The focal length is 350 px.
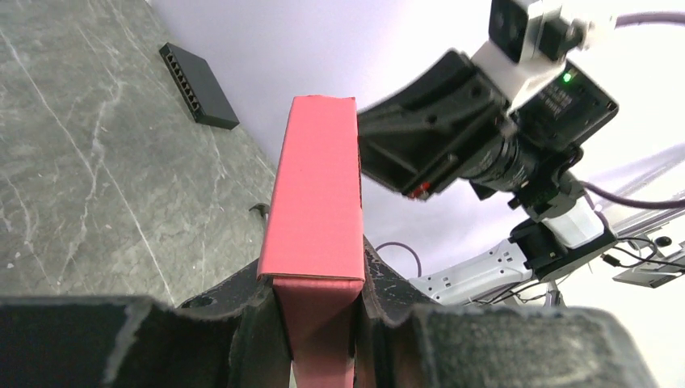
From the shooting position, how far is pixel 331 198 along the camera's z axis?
9.8cm

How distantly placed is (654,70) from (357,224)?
0.953 m

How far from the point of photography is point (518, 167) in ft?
0.986

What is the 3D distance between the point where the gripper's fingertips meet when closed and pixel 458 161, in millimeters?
147

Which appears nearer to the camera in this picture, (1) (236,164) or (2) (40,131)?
(2) (40,131)

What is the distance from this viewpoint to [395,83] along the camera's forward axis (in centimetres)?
74.8

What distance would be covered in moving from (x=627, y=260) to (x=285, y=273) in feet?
3.034

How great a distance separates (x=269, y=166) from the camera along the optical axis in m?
0.763

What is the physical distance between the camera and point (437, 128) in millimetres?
240

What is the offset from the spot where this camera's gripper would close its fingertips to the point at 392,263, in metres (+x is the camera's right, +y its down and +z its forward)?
(0.141, 0.160, 0.768)

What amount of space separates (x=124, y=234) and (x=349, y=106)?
34.8 centimetres

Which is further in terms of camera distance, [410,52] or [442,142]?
[410,52]

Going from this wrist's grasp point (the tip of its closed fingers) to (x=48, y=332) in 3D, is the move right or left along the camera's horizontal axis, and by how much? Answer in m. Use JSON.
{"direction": "left", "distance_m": 0.021}

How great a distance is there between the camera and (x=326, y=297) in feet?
0.274

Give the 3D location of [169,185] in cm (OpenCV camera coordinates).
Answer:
(-23.4, -1.5, 47.2)

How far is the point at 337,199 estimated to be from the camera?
9.7 centimetres

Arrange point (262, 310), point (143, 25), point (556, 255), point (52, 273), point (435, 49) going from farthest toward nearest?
point (435, 49)
point (143, 25)
point (556, 255)
point (52, 273)
point (262, 310)

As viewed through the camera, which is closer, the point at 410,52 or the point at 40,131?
the point at 40,131

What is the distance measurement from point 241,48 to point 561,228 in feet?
2.274

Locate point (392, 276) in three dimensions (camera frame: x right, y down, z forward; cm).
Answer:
(1.4, 2.1, 9.3)

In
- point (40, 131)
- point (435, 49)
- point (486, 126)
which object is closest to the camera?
point (486, 126)

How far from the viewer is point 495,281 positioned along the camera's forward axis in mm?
557

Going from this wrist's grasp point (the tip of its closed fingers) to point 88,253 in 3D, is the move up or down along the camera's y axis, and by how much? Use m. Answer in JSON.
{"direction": "down", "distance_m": 0.037}

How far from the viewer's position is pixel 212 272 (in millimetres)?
454

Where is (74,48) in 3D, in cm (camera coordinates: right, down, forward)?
(-35.5, -19.6, 45.8)

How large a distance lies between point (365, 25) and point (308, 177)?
2.301ft

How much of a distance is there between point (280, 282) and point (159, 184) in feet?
1.436
